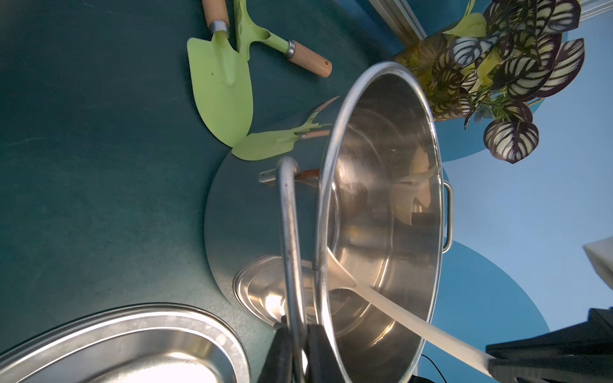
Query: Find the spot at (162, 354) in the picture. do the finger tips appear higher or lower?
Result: Higher.
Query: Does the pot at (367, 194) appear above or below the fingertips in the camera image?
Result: Above.
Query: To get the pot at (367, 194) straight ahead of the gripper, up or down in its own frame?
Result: Down.
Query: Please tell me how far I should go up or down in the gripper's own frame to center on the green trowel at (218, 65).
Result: 4.1 in up.
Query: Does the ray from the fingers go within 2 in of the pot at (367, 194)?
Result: Nope.
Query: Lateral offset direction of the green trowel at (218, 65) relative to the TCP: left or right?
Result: Left.
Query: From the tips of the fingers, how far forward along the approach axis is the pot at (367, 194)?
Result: 8.6 in.
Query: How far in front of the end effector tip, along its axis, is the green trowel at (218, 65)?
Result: 7.9 in.
